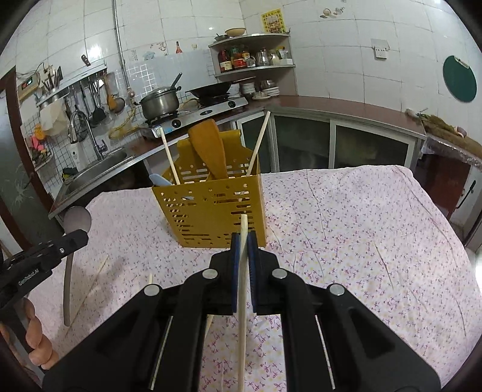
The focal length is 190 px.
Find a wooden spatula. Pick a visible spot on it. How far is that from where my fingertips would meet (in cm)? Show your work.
Where the fingertips would meet: pixel (242, 243), depth ~ 12.9 cm
Wooden spatula: pixel (205, 138), depth ~ 27.1 cm
Ahead = object depth - fingertip depth = 27.1 - 12.9 = 14.2 cm
Right of the fingertips ~ -5.5 cm
Down from the fingertips ~ -11.8 cm
Total distance = sqrt(ahead**2 + right**2 + down**2) = sqrt(14.2**2 + (-5.5)**2 + (-11.8)**2) = 19.3 cm
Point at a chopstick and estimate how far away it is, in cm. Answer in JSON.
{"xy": [265, 124], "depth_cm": 26.7}
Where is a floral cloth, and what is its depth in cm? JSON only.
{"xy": [365, 229], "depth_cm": 26.3}
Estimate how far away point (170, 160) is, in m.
0.299
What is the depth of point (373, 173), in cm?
38.1
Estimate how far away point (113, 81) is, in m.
0.912
